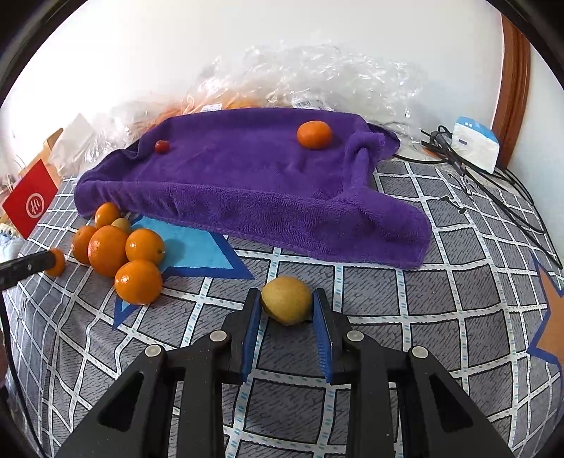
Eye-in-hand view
- width across the yellow fruit at <286, 298>: 2.5 cm
- sensor-to-small orange at <138, 282> distance: 11.2 cm
- the purple cloth depth value: 21.1 cm
